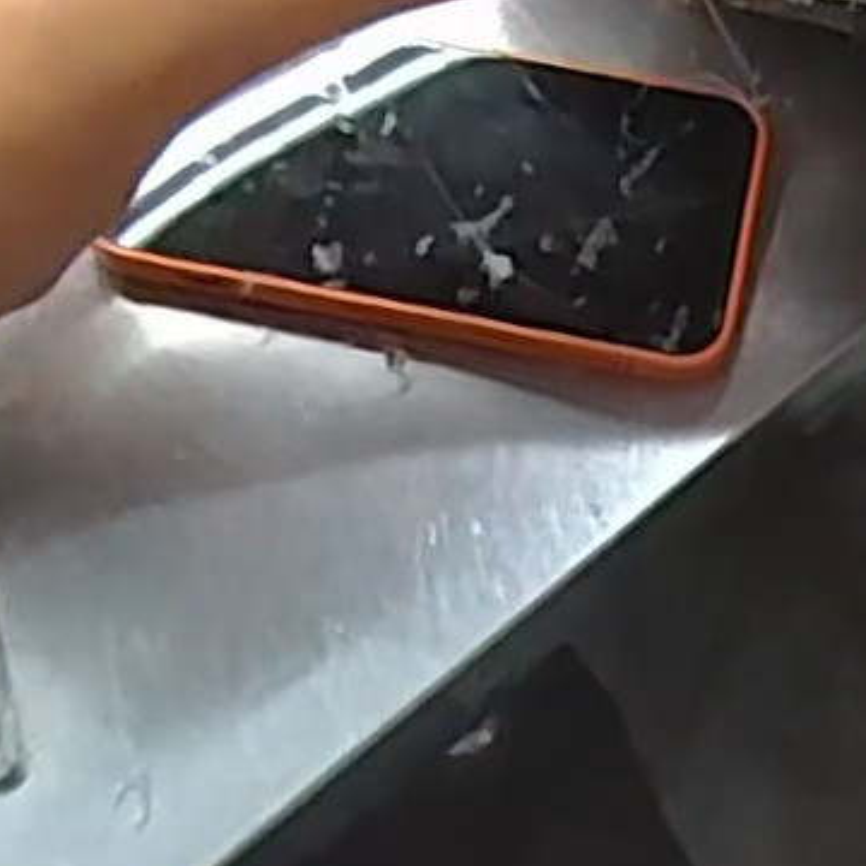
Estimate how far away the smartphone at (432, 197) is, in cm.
41.1
